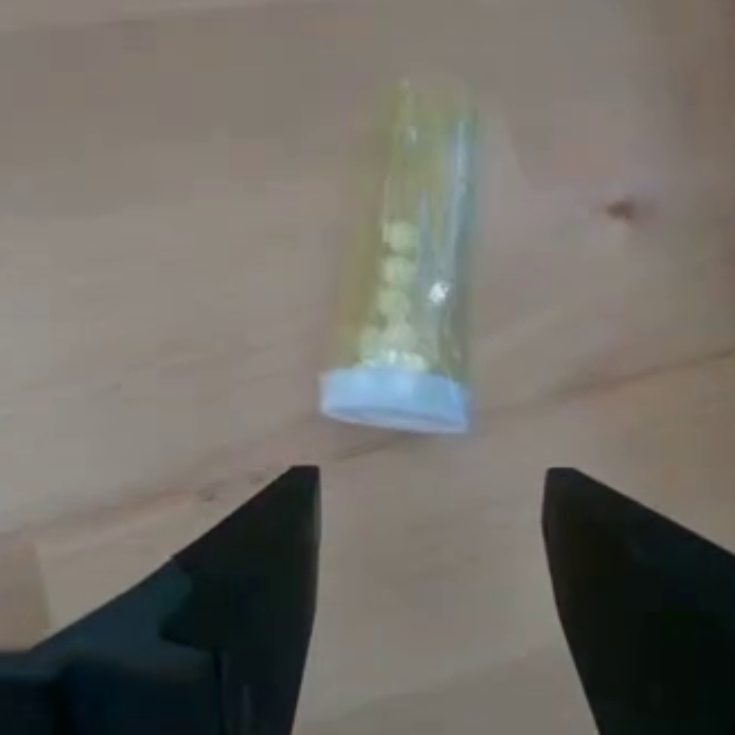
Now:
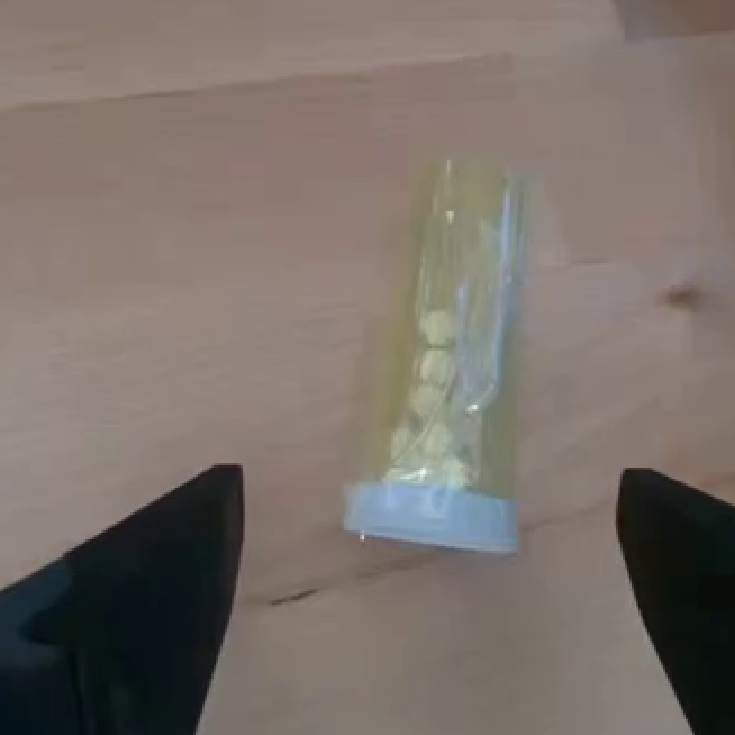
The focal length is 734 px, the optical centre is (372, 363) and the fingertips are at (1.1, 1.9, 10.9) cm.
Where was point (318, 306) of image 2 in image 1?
[291, 216]
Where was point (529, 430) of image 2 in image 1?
[482, 326]
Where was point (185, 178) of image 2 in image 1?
[164, 97]
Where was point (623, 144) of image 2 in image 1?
[570, 68]
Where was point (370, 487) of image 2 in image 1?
[342, 376]
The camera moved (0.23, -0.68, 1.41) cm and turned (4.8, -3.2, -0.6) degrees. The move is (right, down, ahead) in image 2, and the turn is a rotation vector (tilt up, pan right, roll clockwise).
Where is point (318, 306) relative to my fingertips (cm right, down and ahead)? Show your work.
In image 1: (291, 216)
Lens distortion: small
Corrected for the turn = (291, 216) rotated by (-4.8, 3.2, 0.6) degrees = (334, 279)
Parallax in y = 279 - 306 = -27 px
Pixels from centre = 279 - 363 = -84 px
Depth = (focal length × move down - pixels from centre × move ahead) / parallax = (734 × (-0.68) - (-84) × 1.41) / (-27) = (-499.12 - (-118.44)) / (-27) = -380.68 / (-27) = 14.1 cm
Right of the camera = (x - centre x) × depth / focal length = (318 - 372) × 14.1 / 734 = -1.0 cm
Down from the camera = (y - centre y) × depth / focal length = (306 - 363) × 14.1 / 734 = -1.1 cm
Offset = (right, down, depth) - fingertips = (-1.0, -1.1, 14.1) - (1.1, 1.9, 10.9) = (-2.1, -3.0, 3.2) cm
Between the fingers? no
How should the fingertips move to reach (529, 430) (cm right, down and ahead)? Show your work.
In image 1: (482, 326)
Lens distortion: small
Corrected for the turn = (482, 326) rotated by (-4.8, 3.2, 0.6) degrees = (524, 389)
Parallax in y = 389 - 430 = -41 px
Pixels from centre = 389 - 363 = 26 px
Depth = (focal length × move down - pixels from centre × move ahead) / parallax = (734 × (-0.68) - 26 × 1.41) / (-41) = (-499.12 - 36.66) / (-41) = -535.78 / (-41) = 13.1 cm
Right of the camera = (x - centre x) × depth / focal length = (529 - 372) × 13.1 / 734 = 2.8 cm
Down from the camera = (y - centre y) × depth / focal length = (430 - 363) × 13.1 / 734 = 1.2 cm
Offset = (right, down, depth) - fingertips = (2.8, 1.2, 13.1) - (1.1, 1.9, 10.9) = (1.7, -0.7, 2.2) cm
Between the fingers? no
